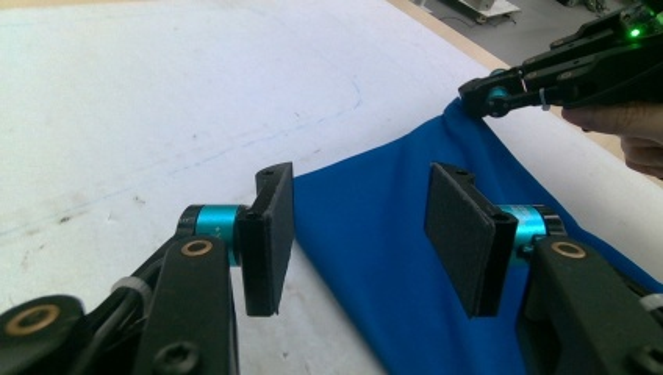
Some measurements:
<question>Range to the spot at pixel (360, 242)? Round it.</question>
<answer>19 cm</answer>
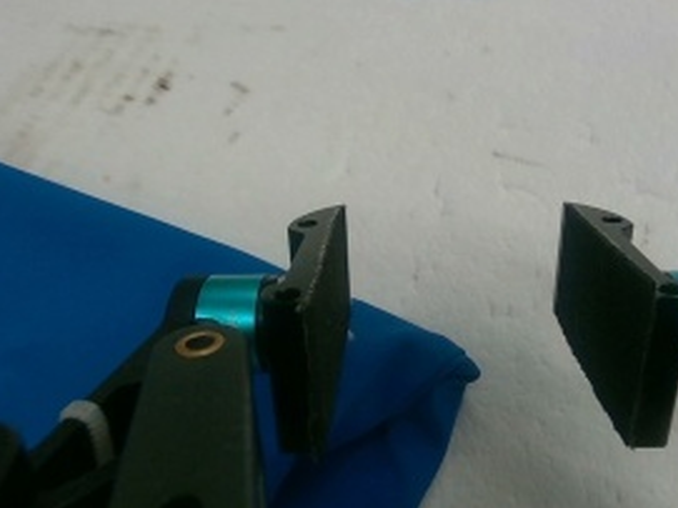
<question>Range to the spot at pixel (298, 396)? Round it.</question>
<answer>8 cm</answer>
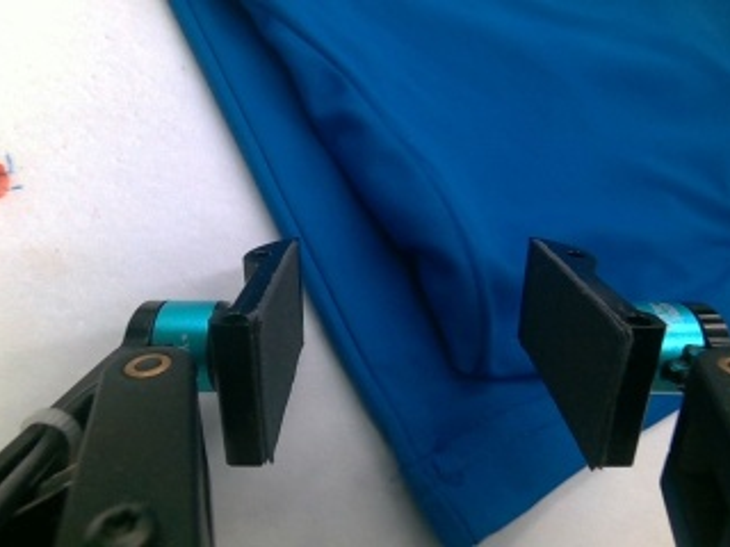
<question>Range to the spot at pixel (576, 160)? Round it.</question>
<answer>17 cm</answer>
